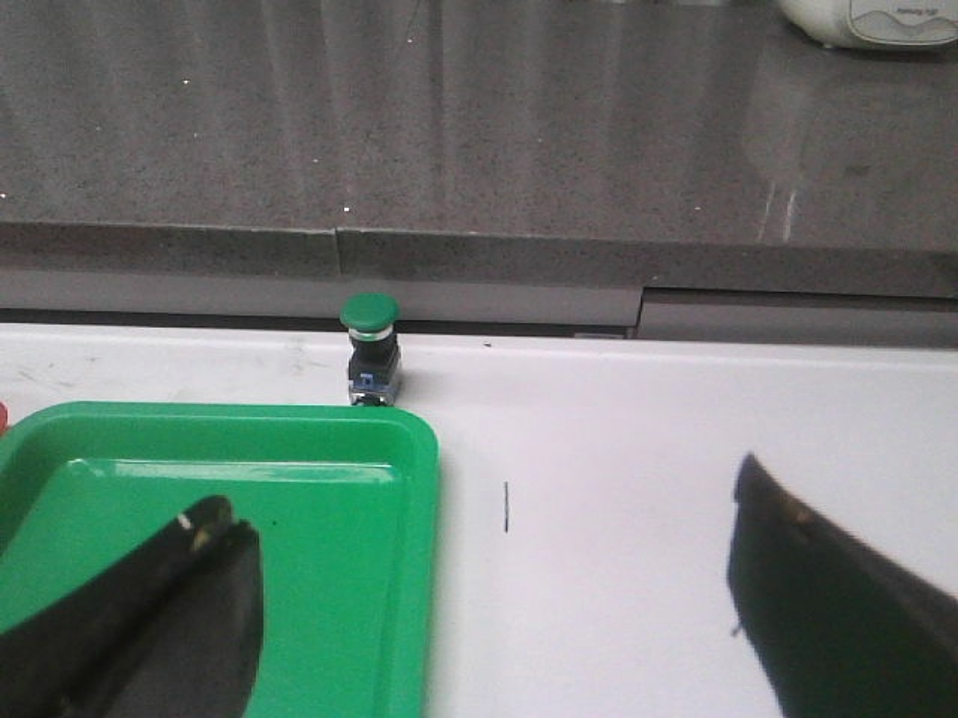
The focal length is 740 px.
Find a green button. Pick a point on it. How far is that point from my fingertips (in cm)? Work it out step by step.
Where the fingertips would meet: pixel (493, 543), depth: about 11.7 cm
Green button: pixel (367, 313), depth: about 47.8 cm
Forward = object depth - fingertip depth = 47.8 - 11.7 = 36.1 cm
Right of the fingertips: about -7.2 cm
Down from the fingertips: about -5.0 cm
Straight-line distance = sqrt(forward^2 + right^2 + down^2) = sqrt(36.1^2 + (-7.2)^2 + (-5.0)^2) = 37.1 cm
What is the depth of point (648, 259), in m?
0.527
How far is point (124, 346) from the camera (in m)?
0.566
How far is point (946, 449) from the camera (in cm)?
49.4
